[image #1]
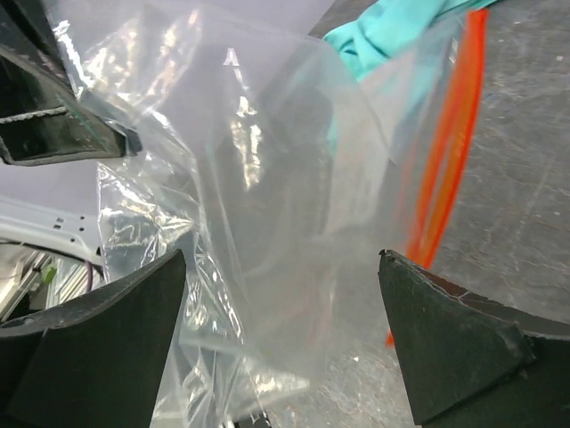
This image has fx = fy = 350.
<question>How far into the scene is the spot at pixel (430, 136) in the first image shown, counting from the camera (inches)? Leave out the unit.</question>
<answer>15.7</answer>
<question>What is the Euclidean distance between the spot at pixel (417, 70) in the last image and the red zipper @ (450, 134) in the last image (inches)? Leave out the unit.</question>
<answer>4.0</answer>
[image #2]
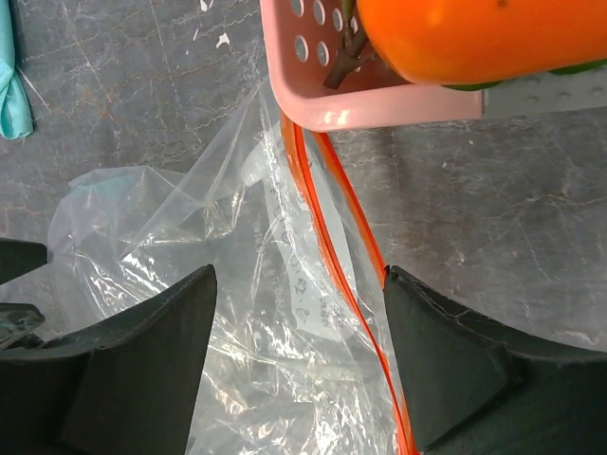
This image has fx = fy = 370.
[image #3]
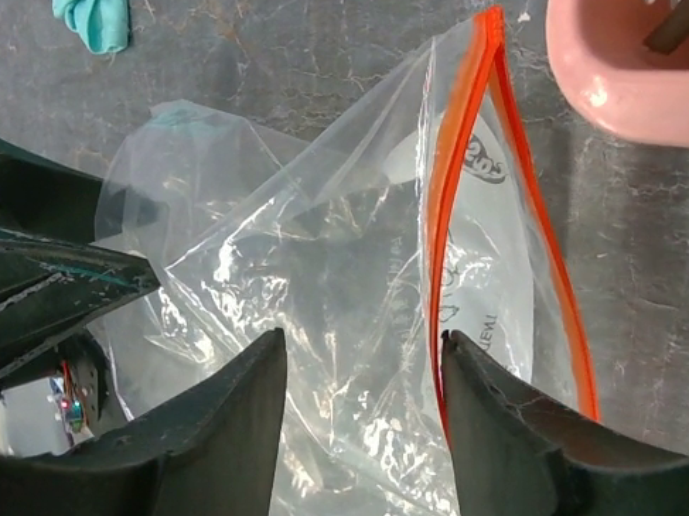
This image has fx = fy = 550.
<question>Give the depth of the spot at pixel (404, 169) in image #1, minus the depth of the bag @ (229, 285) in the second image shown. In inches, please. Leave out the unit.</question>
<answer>4.9</answer>
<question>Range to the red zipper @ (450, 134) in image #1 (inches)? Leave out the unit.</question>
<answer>15.1</answer>
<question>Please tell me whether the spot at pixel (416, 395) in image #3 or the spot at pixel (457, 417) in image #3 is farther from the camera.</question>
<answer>spot at pixel (416, 395) in image #3</answer>
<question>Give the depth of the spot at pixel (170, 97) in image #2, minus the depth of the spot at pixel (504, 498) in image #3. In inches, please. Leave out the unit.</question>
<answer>7.0</answer>
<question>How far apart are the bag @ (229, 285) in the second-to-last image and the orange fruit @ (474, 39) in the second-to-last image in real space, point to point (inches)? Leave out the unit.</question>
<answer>9.3</answer>
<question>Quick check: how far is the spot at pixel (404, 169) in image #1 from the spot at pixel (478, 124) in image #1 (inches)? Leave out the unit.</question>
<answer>3.5</answer>
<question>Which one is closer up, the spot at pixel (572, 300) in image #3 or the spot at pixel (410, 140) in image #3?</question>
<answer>spot at pixel (572, 300) in image #3</answer>
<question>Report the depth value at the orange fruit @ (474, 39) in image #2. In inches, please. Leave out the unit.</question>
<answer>2.9</answer>
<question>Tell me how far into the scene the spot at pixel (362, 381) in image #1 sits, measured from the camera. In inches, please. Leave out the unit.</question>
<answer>13.1</answer>
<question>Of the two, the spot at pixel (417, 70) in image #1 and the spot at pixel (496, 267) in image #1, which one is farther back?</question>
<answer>spot at pixel (417, 70) in image #1</answer>
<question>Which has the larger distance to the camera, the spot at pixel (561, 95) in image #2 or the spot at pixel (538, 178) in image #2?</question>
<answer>spot at pixel (538, 178) in image #2</answer>
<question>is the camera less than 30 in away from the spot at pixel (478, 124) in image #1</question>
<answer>yes</answer>
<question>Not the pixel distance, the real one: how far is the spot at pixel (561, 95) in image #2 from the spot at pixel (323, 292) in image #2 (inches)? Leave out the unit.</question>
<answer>6.7</answer>
